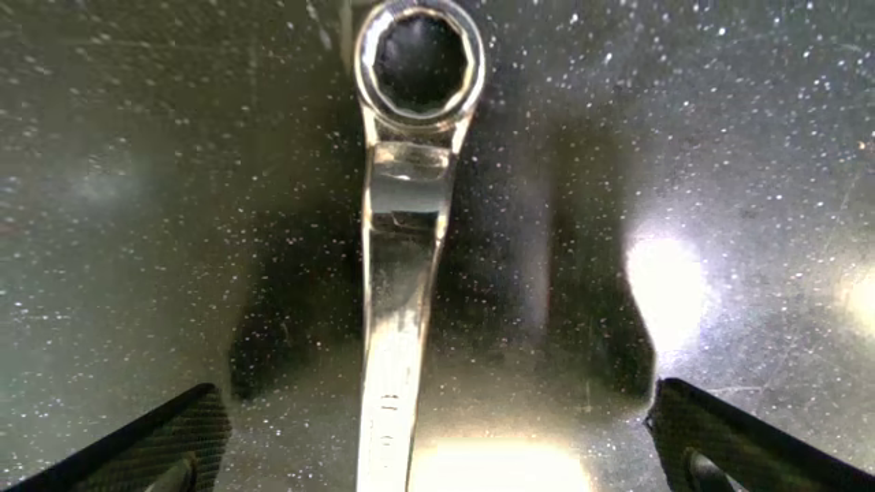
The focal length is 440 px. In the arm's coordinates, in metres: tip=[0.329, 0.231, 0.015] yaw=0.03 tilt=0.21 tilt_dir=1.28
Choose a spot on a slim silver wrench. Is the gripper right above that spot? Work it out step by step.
Slim silver wrench: at (414, 138)
Where the gripper would land: (429, 391)
Error right in the picture ≈ -0.002 m
Error up in the picture ≈ 0.057 m
Picture right, in the arm's axes = (cos(yaw), sin(yaw)) = (cos(0.03), sin(0.03)) = (1.000, 0.030)
Picture up, in the arm's axes = (-sin(yaw), cos(yaw)) = (-0.030, 1.000)
Move = error right × picture right + error up × picture up = -0.002 × (1.000, 0.030) + 0.057 × (-0.030, 1.000) = (-0.004, 0.057) m
Target = tip + move = (0.329, 0.231) + (-0.004, 0.057) = (0.325, 0.288) m
Distance to move = √((-0.004)² + 0.057²) = 0.057 m
Lined up (within 0.02 m)? 0.057 ≥ 0.02, so no
